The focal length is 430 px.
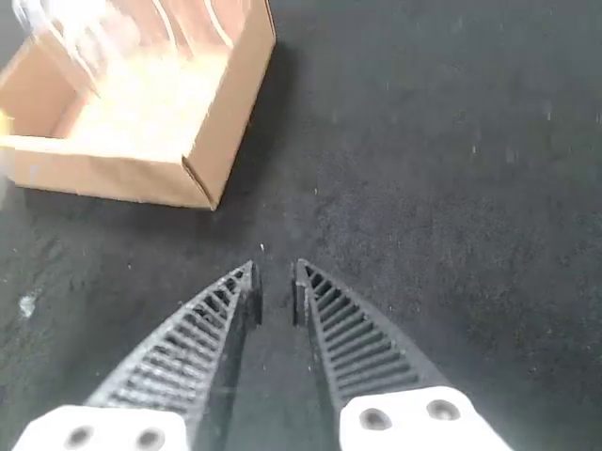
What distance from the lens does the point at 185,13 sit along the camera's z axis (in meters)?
0.28

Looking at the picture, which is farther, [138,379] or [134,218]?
[134,218]

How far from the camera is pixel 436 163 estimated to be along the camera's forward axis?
0.739 feet

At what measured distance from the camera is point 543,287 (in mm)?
186

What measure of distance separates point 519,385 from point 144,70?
0.29 meters

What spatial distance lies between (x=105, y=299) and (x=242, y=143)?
0.12 meters

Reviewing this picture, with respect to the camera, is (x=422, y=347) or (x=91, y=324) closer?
(x=422, y=347)

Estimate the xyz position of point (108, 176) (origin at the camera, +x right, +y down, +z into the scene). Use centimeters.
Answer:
(-10.0, -2.4, 23.1)

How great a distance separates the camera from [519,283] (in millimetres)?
189

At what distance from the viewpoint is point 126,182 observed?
233 mm

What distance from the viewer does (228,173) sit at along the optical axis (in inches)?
9.68

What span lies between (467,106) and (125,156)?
183mm

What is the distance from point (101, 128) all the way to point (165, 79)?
53 millimetres

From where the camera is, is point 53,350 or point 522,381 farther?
point 53,350

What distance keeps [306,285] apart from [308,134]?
5.83 inches

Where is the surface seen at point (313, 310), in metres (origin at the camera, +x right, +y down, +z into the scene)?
(0.005, 0.023, 0.110)

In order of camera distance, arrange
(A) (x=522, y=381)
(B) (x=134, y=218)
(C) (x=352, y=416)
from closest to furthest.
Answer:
(C) (x=352, y=416) → (A) (x=522, y=381) → (B) (x=134, y=218)

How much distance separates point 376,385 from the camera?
87 millimetres

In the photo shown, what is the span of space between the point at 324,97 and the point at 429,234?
0.11 m

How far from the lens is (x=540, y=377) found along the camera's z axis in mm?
170

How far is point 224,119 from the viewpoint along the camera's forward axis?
230 millimetres

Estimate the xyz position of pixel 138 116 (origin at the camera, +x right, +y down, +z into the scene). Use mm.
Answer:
(-102, -68, 278)

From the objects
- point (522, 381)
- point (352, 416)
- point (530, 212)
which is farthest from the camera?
point (530, 212)
